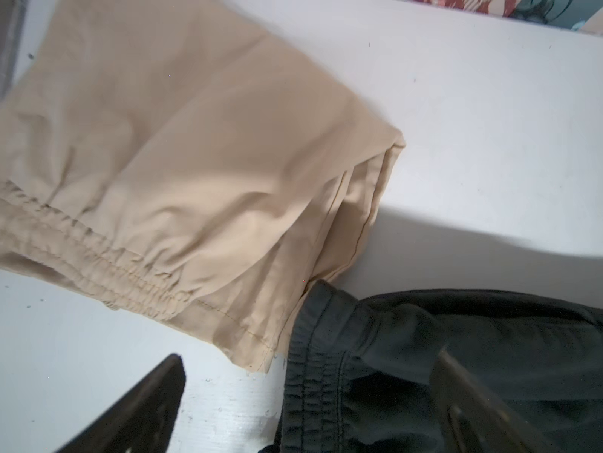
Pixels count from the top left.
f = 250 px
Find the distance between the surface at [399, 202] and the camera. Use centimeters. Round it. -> 26 centimeters
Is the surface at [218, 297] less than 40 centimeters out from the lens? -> yes
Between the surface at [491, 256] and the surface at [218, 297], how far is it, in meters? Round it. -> 0.28 meters
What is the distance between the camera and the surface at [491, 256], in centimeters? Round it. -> 26 centimeters
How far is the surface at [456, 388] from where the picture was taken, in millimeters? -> 81 millimeters
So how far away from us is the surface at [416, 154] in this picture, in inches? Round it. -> 10 inches
